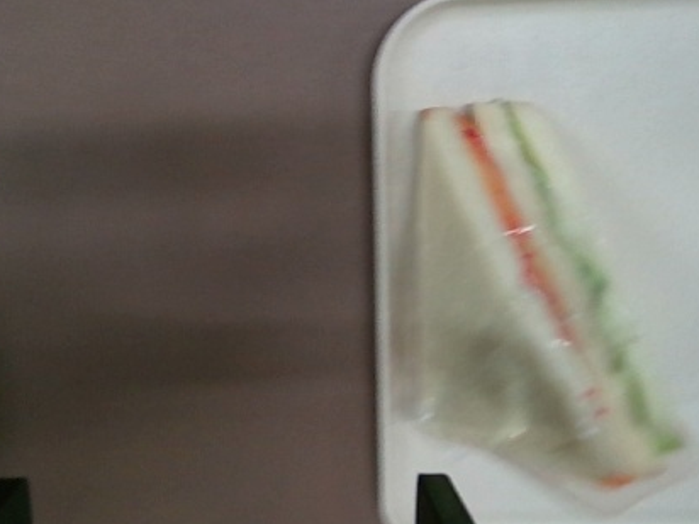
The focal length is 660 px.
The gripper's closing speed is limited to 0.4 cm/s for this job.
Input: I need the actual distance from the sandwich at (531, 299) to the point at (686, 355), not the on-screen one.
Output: 8.8 cm
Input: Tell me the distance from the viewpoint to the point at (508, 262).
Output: 27.7 cm
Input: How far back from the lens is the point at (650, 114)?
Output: 27.8 cm
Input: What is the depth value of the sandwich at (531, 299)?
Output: 28.0 cm
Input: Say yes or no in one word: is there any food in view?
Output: Yes
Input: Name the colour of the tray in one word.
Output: White
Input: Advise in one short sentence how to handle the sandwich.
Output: Grip it gently so the soft bread isn't crushed.
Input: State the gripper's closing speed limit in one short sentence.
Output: The gripper's closing speed limit is 0.4 cm/s.
